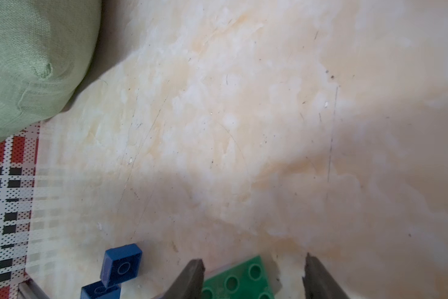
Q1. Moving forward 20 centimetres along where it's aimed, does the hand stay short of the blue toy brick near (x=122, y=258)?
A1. nope

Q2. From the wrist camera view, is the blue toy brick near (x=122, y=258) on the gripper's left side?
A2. yep

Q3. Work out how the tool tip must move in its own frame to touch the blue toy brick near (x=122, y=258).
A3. 14.3 centimetres to the left, 10.4 centimetres down and 9.1 centimetres forward

